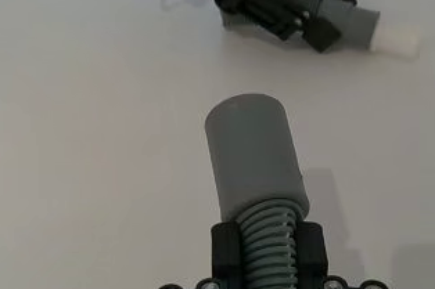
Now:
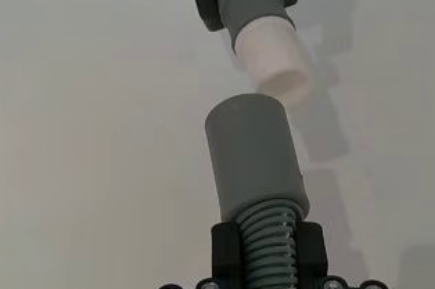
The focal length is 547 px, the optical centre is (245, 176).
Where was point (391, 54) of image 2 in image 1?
[381, 61]
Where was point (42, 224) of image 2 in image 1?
[29, 244]
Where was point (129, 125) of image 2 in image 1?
[117, 139]
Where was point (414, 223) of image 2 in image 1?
[410, 232]
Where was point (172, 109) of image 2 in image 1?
[160, 122]
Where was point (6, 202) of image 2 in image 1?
out of view
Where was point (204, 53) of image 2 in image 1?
[192, 64]
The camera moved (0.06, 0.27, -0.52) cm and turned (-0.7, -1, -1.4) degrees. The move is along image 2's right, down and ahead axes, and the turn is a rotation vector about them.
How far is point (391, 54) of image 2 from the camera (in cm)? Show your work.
In image 1: (381, 61)
Lens distortion: small
Without the rotation = (381, 61) rotated by (0.7, 1, 1.4) degrees = (394, 57)
Shift in x = 394 - 391 = 3 px, too small to triangulate
Depth ~ 32.8 cm
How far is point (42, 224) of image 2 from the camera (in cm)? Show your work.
In image 1: (29, 244)
Lens distortion: small
Without the rotation = (29, 244) rotated by (0.7, 1, 1.4) degrees = (39, 232)
Shift in y = 232 - 224 = 8 px, too small to triangulate
Depth ~ 25.4 cm
